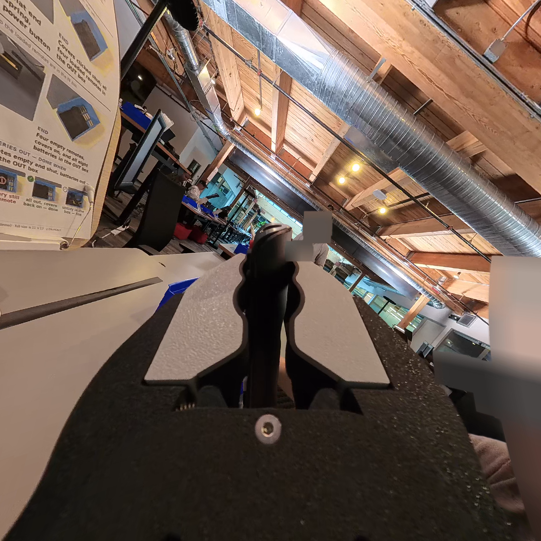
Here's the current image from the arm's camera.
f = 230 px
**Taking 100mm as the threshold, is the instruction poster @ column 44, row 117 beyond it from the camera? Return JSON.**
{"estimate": true}

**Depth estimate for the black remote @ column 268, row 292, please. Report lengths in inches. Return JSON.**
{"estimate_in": 4.6}

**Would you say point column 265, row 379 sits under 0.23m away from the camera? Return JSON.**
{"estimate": true}

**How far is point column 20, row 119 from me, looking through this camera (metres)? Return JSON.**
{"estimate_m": 0.222}

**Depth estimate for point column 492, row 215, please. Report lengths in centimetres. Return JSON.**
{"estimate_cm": 233.9}

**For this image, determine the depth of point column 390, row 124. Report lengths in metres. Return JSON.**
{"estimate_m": 2.191}

